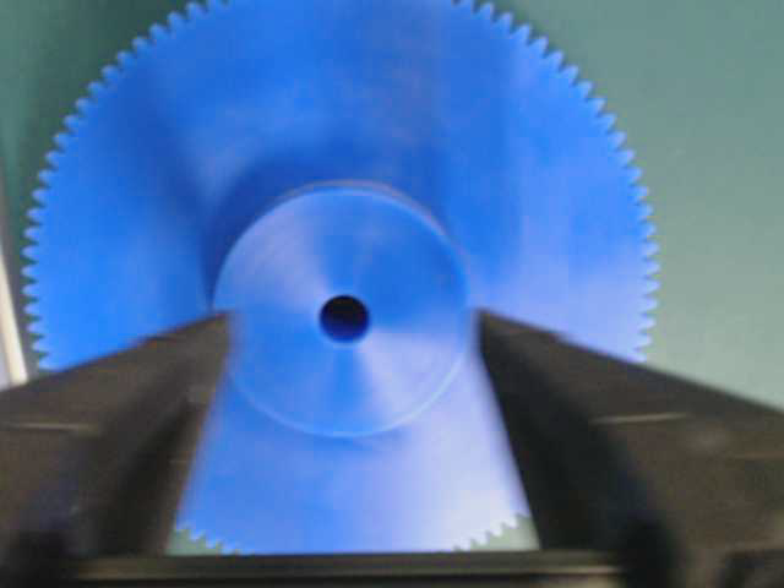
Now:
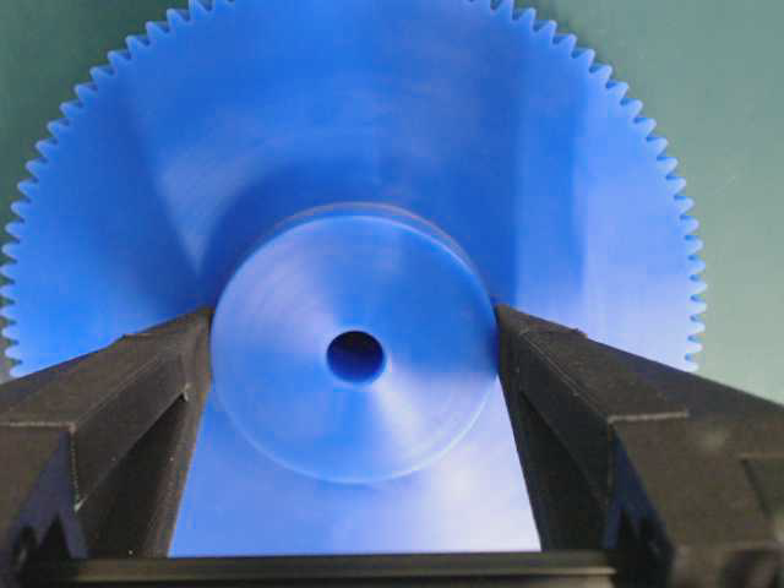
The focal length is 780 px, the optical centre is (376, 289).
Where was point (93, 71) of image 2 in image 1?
[104, 70]
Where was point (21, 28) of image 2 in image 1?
[40, 34]
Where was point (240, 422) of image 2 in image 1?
[244, 382]
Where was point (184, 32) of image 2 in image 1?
[186, 31]
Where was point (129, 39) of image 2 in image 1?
[136, 41]
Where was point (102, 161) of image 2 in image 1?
[115, 148]
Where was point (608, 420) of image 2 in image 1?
on the gripper
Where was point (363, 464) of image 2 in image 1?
[357, 419]
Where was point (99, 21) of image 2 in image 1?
[110, 25]
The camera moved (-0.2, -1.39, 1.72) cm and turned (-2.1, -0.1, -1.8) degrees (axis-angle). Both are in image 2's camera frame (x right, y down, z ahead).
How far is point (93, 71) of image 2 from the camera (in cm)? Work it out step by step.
Same point in image 1: (104, 70)
Lens distortion: small
Corrected for the turn = (104, 70) rotated by (2.1, 0.1, 1.8) degrees = (110, 30)
Shift in y = 30 - 71 = -41 px
Pixels from centre = 30 - 289 = -259 px
Depth = (focal length * move down - pixels from centre * move ahead) / shift = (780 * (-1.39) - (-259) * 1.72) / (-41) = (-1084.2 - (-445.48)) / (-41) = -638.72 / (-41) = 15.6 cm
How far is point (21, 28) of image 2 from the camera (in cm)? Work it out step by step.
Same point in image 1: (40, 34)
Lens distortion: small
Corrected for the turn = (40, 34) rotated by (2.1, 0.1, 1.8) degrees = (46, -8)
Shift in y = -8 - 28 = -36 px
Pixels from centre = -8 - 289 = -297 px
Depth = (focal length * move down - pixels from centre * move ahead) / shift = (780 * (-1.39) - (-297) * 1.72) / (-36) = (-1084.2 - (-510.84)) / (-36) = -573.36 / (-36) = 15.9 cm
